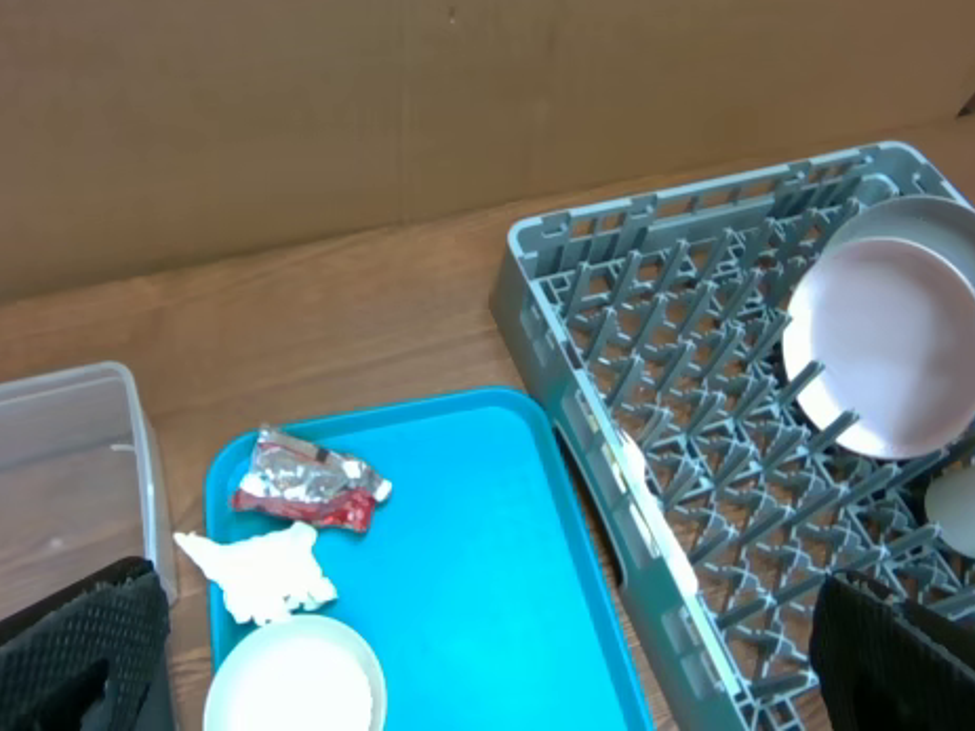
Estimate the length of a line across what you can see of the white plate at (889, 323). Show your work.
Physical size ≈ 19.1 cm
Opposite edges: (887, 239), (887, 458)
Apparent size = 458 − 239 = 219 px
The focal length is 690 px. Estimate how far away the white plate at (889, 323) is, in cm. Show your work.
Distance = focal length × physical size ÷ apparent size = 690 × 19.1 ÷ 219 = 60.2 cm
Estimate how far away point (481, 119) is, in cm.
67.8
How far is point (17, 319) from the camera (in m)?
0.656
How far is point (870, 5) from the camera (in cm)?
72.3
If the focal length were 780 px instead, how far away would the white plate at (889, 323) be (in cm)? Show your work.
Distance = focal length × physical size ÷ apparent size = 780 × 19.1 ÷ 219 = 68.0 cm
